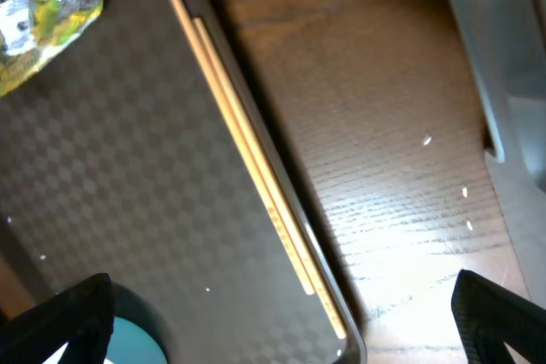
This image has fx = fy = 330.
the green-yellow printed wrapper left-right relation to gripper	Left
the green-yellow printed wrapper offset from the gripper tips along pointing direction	17.8 centimetres
